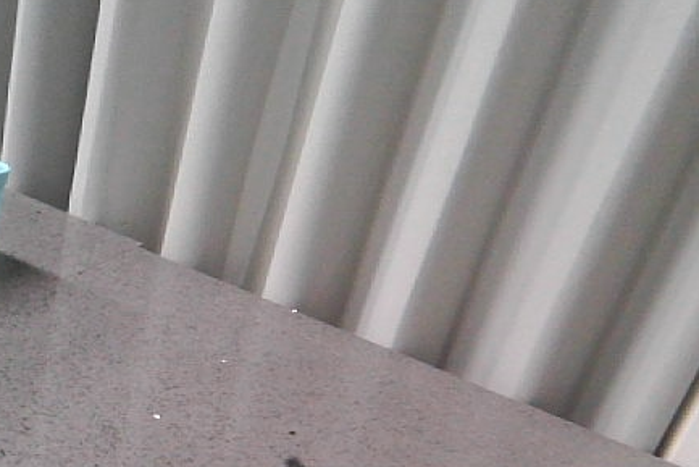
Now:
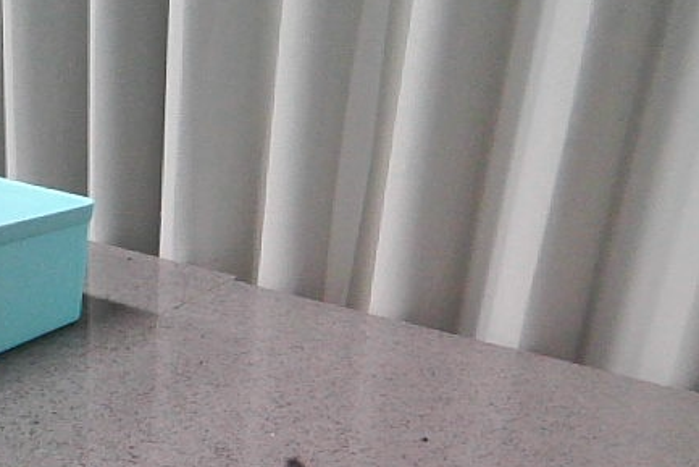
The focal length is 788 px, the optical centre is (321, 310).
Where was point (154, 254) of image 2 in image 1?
[63, 209]
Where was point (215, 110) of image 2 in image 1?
[139, 83]
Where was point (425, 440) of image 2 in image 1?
[292, 433]
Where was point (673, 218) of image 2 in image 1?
[537, 254]
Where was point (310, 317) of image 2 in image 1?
[208, 296]
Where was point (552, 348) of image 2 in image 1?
[420, 351]
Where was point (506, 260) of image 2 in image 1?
[391, 268]
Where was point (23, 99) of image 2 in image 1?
out of view
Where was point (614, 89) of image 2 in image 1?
[503, 134]
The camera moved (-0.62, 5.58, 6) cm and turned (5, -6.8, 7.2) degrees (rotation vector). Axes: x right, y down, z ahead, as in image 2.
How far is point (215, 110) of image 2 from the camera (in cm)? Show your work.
Match in image 1: (139, 83)
Lens distortion: small
Without the rotation = (139, 83) rotated by (-5, 6.8, -7.2) degrees = (216, 177)
Disparity in y = 177 - 110 = 67 px
Pixels from centre = 177 - 310 = -133 px
Depth = (focal length · move down - pixels from centre · move ahead) / disparity = (788 · 5.58 - (-133) · 6) / 67 = (4397.04 - (-798)) / 67 = 5195.04 / 67 = 77.5 cm
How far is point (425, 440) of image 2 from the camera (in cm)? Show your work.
Match in image 1: (292, 433)
Lens distortion: small
Without the rotation = (292, 433) rotated by (-5, 6.8, -7.2) degrees = (406, 502)
Disparity in y = 502 - 440 = 62 px
Pixels from centre = 502 - 310 = 192 px
Depth = (focal length · move down - pixels from centre · move ahead) / disparity = (788 · 5.58 - 192 · 6) / 62 = (4397.04 - 1152) / 62 = 3245.04 / 62 = 52.3 cm
